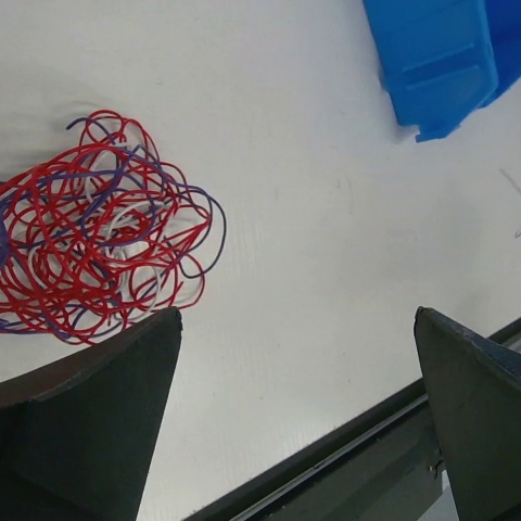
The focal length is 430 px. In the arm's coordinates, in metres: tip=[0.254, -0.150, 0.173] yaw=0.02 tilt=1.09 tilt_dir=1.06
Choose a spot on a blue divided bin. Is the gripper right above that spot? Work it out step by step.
Blue divided bin: pixel (452, 54)
Going straight down, the gripper lands at: (122, 291)
Gap right in the image ≈ 0.264 m
Gap up in the image ≈ 0.204 m
Image right, in the arm's axes = (cos(yaw), sin(yaw)) = (cos(0.02), sin(0.02)) = (1.000, 0.020)
Image up, in the arm's axes = (-sin(yaw), cos(yaw)) = (-0.020, 1.000)
Move = gap right × image right + gap up × image up = 0.264 × (1.000, 0.020) + 0.204 × (-0.020, 1.000) = (0.260, 0.209) m
Target = tip + move = (0.254, -0.150) + (0.260, 0.209) = (0.514, 0.059) m
Length of the move = √(0.260² + 0.209²) = 0.334 m
Lined up (within 0.02 m)? 0.334 ≥ 0.02, so no
